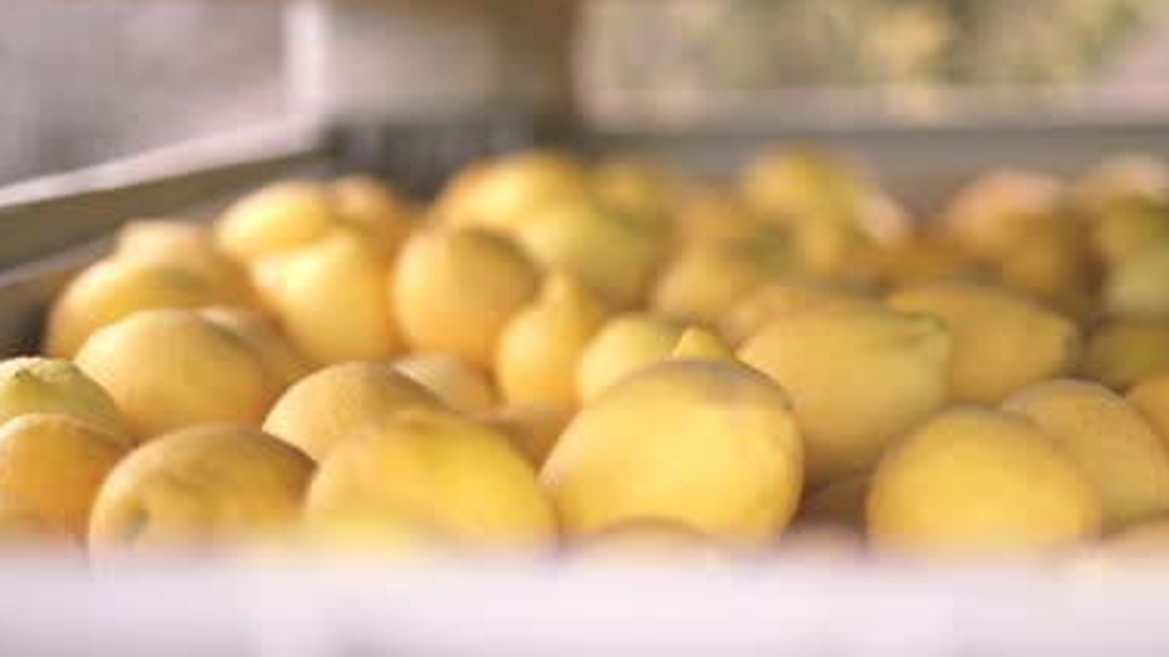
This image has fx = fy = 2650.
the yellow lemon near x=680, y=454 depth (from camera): 0.739 metres
